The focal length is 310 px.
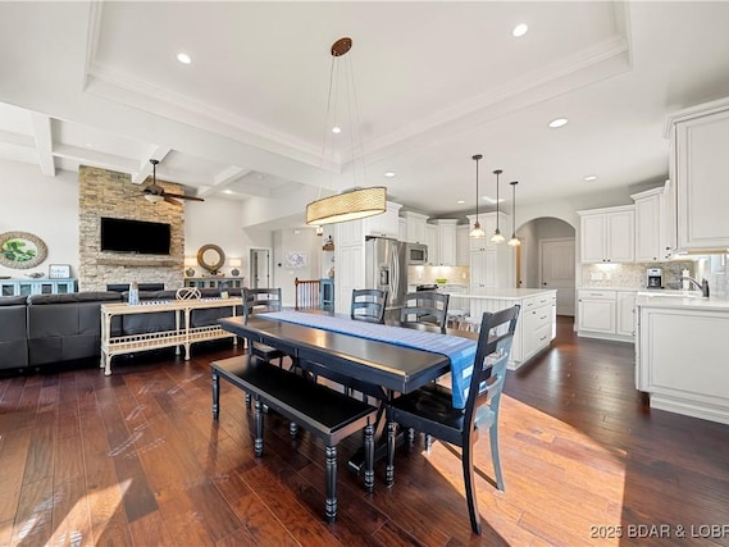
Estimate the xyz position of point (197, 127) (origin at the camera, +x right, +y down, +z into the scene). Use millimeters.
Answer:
(-1761, -1544, 3280)

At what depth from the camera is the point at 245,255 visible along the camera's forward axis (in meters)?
9.80

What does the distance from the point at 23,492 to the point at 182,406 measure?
109 cm

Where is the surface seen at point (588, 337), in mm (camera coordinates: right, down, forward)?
(4080, 1166, 5694)

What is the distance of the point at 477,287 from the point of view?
701 centimetres

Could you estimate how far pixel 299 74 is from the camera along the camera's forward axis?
8.95 feet

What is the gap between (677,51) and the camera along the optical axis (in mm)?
2178

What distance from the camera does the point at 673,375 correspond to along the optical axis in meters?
2.65

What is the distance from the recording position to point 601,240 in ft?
18.8

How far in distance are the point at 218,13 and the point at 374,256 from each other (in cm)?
376

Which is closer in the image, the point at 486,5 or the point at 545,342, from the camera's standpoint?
the point at 486,5

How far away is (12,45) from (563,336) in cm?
761

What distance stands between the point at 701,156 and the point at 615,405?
221 centimetres

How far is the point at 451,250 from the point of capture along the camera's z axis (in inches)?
293

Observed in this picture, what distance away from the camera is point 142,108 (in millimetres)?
2924

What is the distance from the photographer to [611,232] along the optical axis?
18.4 ft

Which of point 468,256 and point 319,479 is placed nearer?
point 319,479

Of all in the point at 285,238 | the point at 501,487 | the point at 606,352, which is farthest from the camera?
the point at 285,238

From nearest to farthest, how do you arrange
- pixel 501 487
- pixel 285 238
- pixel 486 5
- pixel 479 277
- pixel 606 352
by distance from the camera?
pixel 501 487 → pixel 486 5 → pixel 606 352 → pixel 479 277 → pixel 285 238

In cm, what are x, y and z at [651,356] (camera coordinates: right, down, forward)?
(251, 73, 274)

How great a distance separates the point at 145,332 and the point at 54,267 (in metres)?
4.74

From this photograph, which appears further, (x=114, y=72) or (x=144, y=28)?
(x=114, y=72)

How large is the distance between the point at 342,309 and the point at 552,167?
12.9ft
